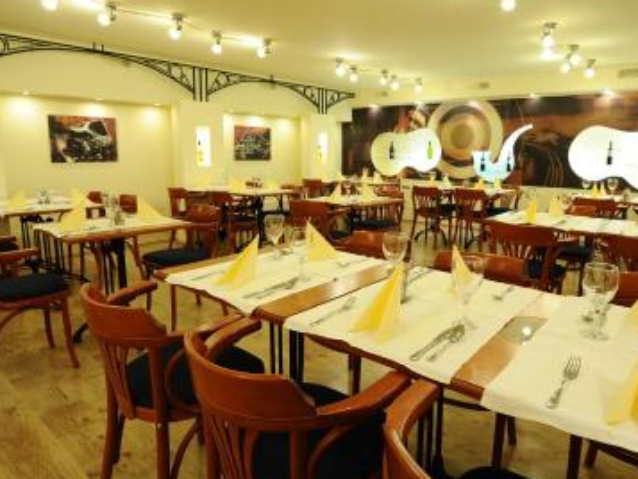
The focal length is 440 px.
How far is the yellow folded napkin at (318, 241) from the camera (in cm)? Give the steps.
Opposite edges: (310, 221), (310, 260)
Real span ≈ 20.8 cm
Span in the image = 260 - 221 = 39 px
Distance from the camera = focal length × real span / span in the image = 440 × 20.8 / 39 = 234.7 cm
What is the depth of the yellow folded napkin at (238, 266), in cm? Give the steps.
Opposite edges: (258, 235), (219, 283)
Real span ≈ 27.4 cm
Span in the image = √((258 - 219)² + (283 - 235)²) = 62 px
Distance from the camera = focal length × real span / span in the image = 440 × 27.4 / 62 = 194.5 cm
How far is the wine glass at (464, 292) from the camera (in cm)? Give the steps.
Opposite edges: (472, 255), (465, 327)
Real span ≈ 25.2 cm
Span in the image = √((472 - 465)² + (327 - 255)²) = 72 px
Distance from the camera = focal length × real span / span in the image = 440 × 25.2 / 72 = 154.0 cm
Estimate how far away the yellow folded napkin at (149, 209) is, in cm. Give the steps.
Opposite edges: (138, 198), (161, 218)
Real span ≈ 27.3 cm
Span in the image = √((161 - 138)² + (218 - 198)²) = 30 px
Distance from the camera = focal length × real span / span in the image = 440 × 27.3 / 30 = 400.4 cm
